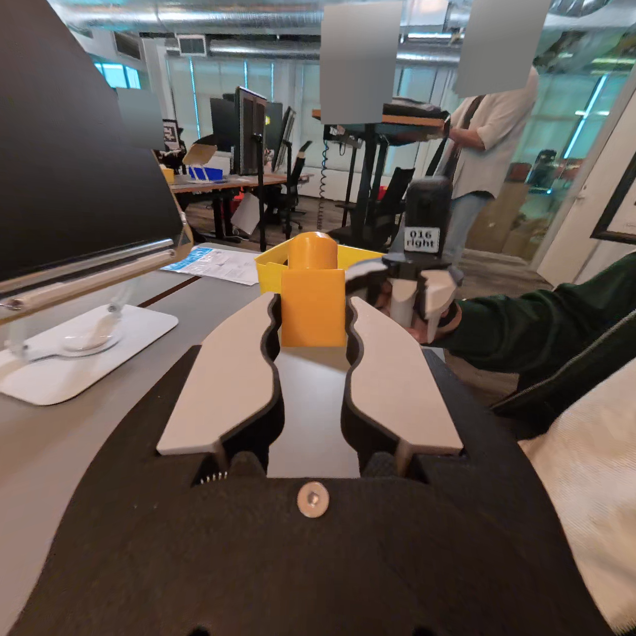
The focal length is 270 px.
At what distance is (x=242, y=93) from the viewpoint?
1090 mm

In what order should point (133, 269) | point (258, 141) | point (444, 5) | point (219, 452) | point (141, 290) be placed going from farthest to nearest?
1. point (444, 5)
2. point (258, 141)
3. point (141, 290)
4. point (133, 269)
5. point (219, 452)

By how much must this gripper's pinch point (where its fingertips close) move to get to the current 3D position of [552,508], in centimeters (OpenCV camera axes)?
(4.7, 4.7, -9.2)

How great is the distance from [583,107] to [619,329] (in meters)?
5.65

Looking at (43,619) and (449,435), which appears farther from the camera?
(449,435)

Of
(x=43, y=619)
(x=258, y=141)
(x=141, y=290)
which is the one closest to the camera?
(x=43, y=619)

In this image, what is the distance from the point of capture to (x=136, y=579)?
41 mm

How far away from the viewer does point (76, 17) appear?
4.77 metres

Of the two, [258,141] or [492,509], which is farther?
[258,141]

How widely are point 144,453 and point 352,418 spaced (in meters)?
0.05

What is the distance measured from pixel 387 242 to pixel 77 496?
2.99m

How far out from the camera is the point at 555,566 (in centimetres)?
4.5

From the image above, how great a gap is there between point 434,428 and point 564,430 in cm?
36.5

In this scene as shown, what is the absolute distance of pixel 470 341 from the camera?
37.0 centimetres

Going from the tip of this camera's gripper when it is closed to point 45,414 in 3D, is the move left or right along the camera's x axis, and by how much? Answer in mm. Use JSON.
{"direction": "left", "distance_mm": 317}

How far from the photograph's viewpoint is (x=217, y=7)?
13.610 feet

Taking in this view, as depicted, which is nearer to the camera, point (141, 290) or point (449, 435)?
point (449, 435)

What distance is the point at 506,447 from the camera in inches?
2.47

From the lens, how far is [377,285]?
0.28 m

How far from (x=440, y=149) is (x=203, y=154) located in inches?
81.42

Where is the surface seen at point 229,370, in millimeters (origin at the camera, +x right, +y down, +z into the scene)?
(-28, 16, 83)

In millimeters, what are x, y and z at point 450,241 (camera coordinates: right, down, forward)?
(1015, -584, 2042)

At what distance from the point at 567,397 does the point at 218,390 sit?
0.46 metres

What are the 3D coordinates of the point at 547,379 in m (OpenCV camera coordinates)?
(0.319, 0.085, 0.371)

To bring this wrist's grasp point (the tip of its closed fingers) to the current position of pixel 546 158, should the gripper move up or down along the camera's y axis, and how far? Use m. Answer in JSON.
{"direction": "up", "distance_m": 2.311}

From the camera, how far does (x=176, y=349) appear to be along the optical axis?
0.43 m

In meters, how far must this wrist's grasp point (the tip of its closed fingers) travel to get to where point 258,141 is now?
1.40
